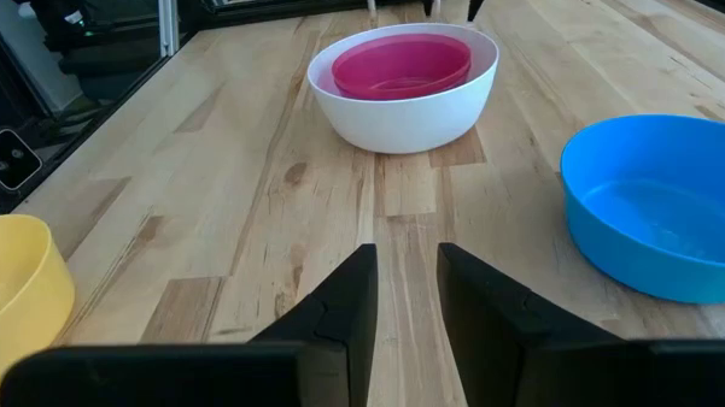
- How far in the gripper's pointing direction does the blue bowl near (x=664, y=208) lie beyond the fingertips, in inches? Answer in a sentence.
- The along-axis distance from the fingertips to the blue bowl near (x=664, y=208) works out to 5.2 in.
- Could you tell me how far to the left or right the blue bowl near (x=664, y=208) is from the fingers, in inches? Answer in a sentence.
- The left-right offset of the blue bowl near (x=664, y=208) with respect to the end effector is 6.9 in right.
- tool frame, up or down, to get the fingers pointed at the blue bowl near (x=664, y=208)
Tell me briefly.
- It's down.
